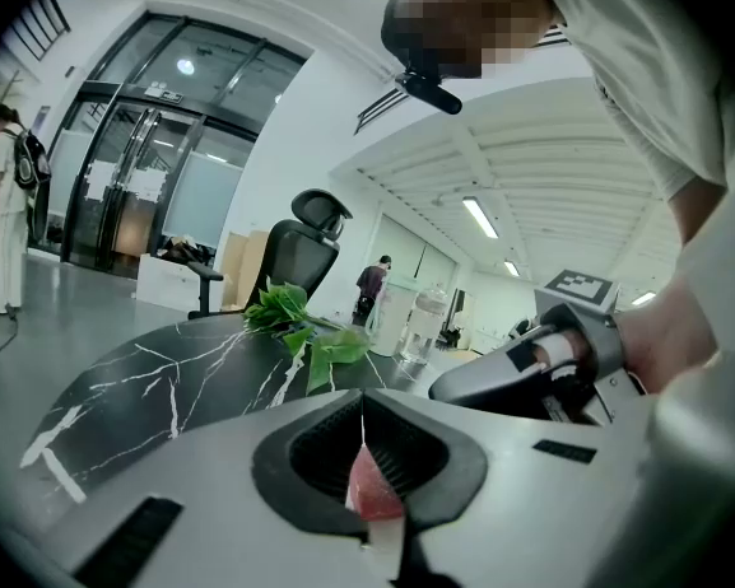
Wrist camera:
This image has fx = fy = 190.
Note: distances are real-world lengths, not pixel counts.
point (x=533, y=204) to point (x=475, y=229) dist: 1.54 metres
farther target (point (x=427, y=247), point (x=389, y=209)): point (x=427, y=247)
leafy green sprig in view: yep
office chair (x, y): (x=298, y=245)
